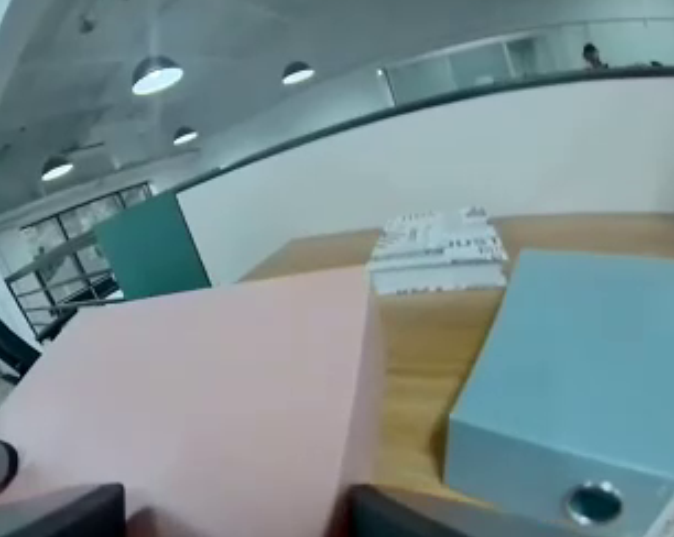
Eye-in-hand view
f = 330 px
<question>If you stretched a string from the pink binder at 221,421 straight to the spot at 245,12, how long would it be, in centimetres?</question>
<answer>559.3 centimetres</answer>
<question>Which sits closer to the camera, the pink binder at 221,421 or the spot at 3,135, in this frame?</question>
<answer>the pink binder at 221,421</answer>
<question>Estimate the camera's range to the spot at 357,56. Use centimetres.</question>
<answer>524.0 centimetres</answer>
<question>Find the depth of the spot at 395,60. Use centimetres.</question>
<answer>523.4 centimetres</answer>
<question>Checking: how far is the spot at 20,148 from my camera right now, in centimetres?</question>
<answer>360.3 centimetres</answer>
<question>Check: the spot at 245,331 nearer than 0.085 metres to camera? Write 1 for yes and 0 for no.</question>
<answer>0</answer>
